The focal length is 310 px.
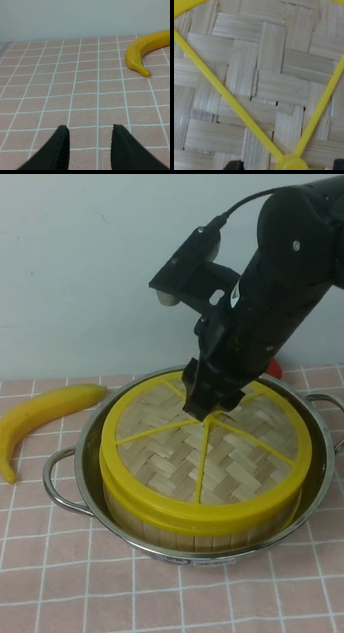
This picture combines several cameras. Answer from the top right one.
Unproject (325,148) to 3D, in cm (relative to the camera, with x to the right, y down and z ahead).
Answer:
(3.3, 3.2, 15.2)

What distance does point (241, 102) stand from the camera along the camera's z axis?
0.150m

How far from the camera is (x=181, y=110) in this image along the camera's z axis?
14.6cm

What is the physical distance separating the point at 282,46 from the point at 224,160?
0.063 m

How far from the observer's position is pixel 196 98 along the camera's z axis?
148 millimetres

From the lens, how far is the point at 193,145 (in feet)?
0.475

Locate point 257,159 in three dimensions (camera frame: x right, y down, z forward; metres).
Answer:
(-0.001, 0.036, 0.147)

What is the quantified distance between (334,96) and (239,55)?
53 mm

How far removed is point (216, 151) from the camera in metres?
0.146

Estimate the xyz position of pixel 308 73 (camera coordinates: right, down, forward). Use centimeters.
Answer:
(2.5, -0.6, 15.6)

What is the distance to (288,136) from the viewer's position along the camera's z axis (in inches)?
5.94

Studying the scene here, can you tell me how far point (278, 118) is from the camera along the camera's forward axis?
0.152 meters

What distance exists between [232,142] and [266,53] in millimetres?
47

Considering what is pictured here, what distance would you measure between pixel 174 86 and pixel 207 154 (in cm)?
3.6

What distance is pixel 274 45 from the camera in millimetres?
157

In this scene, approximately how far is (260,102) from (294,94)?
0.018 metres

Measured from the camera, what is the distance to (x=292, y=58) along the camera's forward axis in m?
0.156
